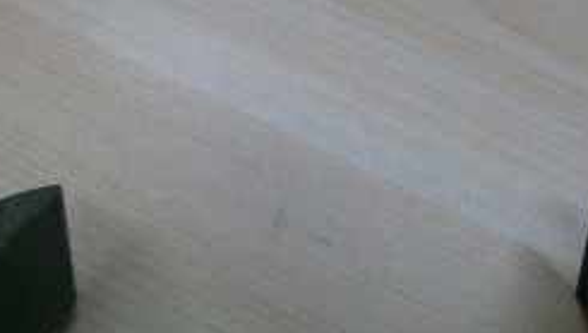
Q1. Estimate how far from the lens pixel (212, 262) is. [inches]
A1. 4.4in.

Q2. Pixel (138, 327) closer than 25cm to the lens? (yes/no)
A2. Yes.

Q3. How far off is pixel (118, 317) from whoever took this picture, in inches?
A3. 4.2in.

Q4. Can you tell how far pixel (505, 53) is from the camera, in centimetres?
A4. 14.0cm.

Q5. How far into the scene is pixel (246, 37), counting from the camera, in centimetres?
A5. 14.2cm.

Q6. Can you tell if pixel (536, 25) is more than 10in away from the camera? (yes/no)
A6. No.

